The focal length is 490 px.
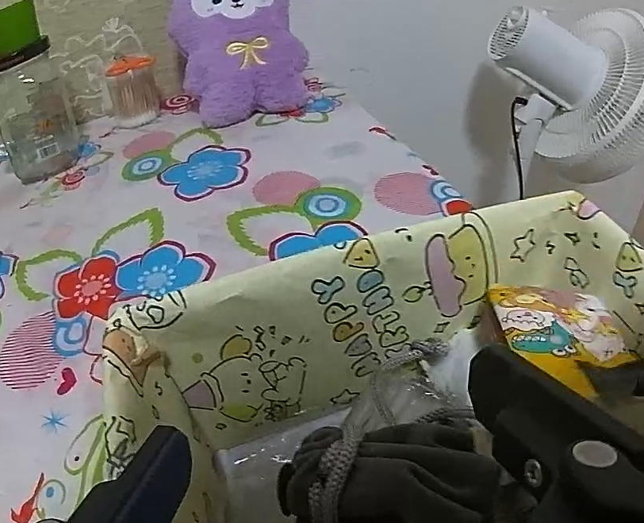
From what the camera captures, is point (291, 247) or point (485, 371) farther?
point (291, 247)

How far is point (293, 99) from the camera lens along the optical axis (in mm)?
498

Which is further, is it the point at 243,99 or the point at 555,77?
the point at 555,77

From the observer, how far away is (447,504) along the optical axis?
10.4 cm

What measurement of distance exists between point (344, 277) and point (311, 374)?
4.4cm

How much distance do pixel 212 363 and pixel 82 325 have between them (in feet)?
0.531

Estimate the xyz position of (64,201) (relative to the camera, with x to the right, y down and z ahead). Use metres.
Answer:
(-0.239, -0.059, 0.407)

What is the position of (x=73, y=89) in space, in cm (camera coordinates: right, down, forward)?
(-31.5, -22.0, 53.3)

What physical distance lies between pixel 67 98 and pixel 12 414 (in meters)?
0.342

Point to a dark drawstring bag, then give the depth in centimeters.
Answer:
(399, 490), 10.8 centimeters

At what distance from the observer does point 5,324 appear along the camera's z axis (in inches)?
11.38

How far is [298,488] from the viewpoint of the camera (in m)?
0.120

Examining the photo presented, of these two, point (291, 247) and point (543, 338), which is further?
point (291, 247)

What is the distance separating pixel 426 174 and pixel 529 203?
21.4 centimetres

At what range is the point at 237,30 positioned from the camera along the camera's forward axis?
0.462 metres

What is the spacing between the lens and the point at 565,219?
18.8 centimetres

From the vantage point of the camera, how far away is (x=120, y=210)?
1.253ft

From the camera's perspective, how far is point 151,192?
1.311ft
